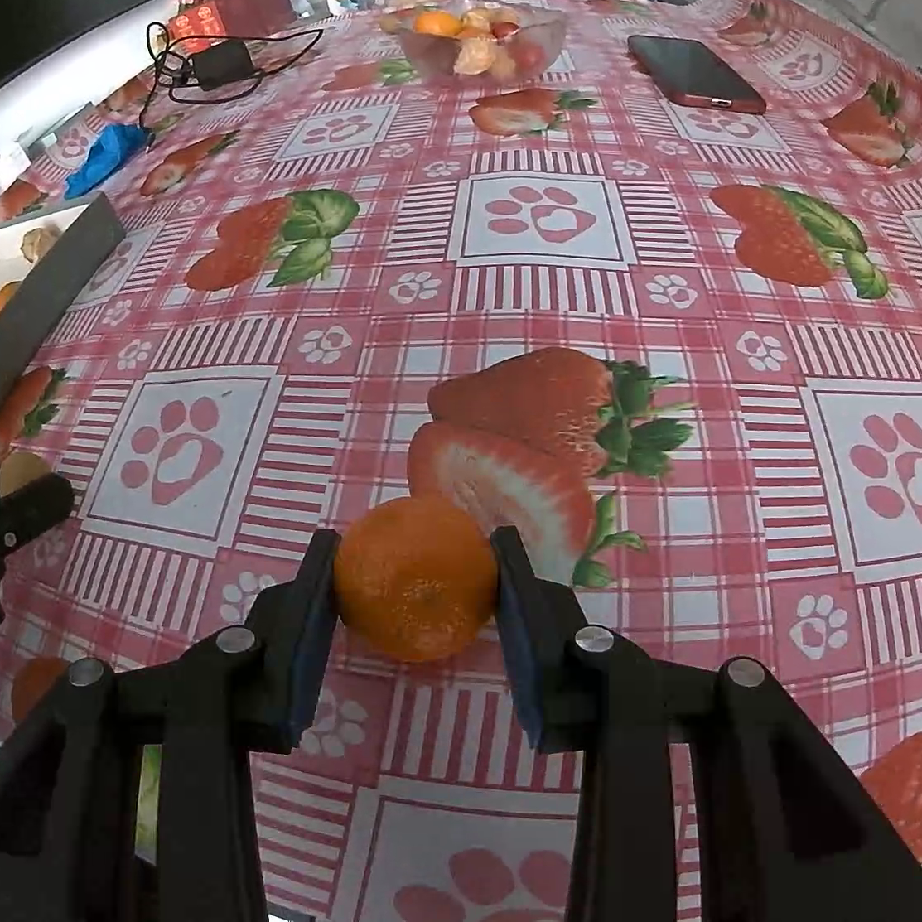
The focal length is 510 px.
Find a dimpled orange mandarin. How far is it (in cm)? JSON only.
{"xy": [414, 590], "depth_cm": 9.2}
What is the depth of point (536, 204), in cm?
20.9
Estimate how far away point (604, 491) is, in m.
0.131
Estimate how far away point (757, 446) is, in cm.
12.8
